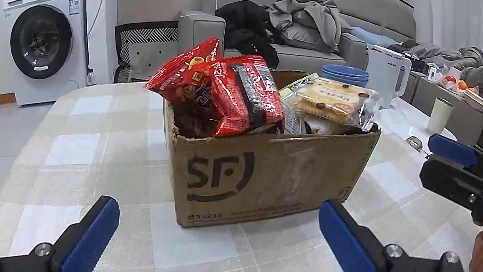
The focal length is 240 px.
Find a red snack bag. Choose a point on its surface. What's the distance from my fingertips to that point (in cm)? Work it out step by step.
Where the fingertips would meet: pixel (219, 194), depth ≈ 13.1 cm
Red snack bag: pixel (172, 81), depth ≈ 23.8 cm
Forward = object depth - fingertip depth = 23.8 - 13.1 = 10.7 cm
Right of the fingertips ≈ -4.8 cm
Down from the fingertips ≈ -8.4 cm
Straight-line distance = √(forward² + right² + down²) = √(10.7² + (-4.8)² + (-8.4)²) = 14.4 cm
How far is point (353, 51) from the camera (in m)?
2.19
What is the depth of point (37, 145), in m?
0.39
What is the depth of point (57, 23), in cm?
144.4
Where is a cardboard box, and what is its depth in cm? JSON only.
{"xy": [237, 179], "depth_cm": 24.3}
